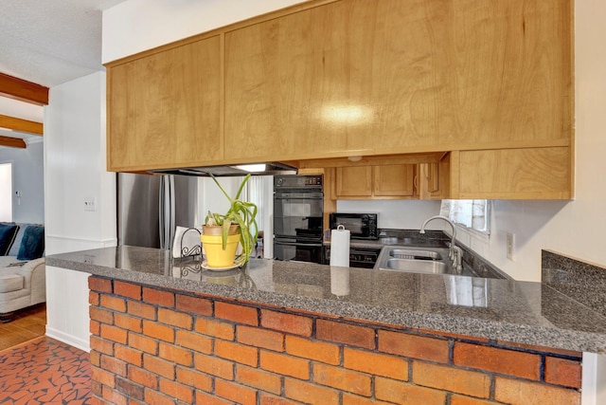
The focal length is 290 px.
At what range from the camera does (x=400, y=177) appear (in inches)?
132

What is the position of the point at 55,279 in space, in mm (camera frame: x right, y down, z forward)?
(-2513, 778, 2924)

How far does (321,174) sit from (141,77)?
2358 mm

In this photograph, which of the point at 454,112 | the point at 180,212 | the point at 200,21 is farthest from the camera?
the point at 180,212

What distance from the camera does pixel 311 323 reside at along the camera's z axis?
88 centimetres

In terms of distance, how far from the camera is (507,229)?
1.40m

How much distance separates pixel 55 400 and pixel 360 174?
11.1 ft

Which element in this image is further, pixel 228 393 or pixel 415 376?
pixel 228 393

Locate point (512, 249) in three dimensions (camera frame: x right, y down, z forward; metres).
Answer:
(0.95, 0.22, 1.31)

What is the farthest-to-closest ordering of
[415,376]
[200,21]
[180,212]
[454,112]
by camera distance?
[180,212] → [200,21] → [454,112] → [415,376]

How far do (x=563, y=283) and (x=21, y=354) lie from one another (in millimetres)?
4103

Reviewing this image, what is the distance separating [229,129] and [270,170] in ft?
1.09

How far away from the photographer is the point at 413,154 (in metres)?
1.01

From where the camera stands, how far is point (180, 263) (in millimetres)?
1169

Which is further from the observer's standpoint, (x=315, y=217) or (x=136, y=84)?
(x=315, y=217)

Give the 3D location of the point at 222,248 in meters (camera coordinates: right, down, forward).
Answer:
(-0.29, 0.17, 1.04)

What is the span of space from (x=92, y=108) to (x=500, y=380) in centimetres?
343

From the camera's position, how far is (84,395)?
216cm

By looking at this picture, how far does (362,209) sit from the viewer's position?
3963 mm

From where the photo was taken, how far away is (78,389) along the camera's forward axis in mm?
2232

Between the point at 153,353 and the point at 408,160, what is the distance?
128 centimetres

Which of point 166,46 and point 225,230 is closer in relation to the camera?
point 225,230

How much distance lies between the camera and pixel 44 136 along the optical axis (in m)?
3.04
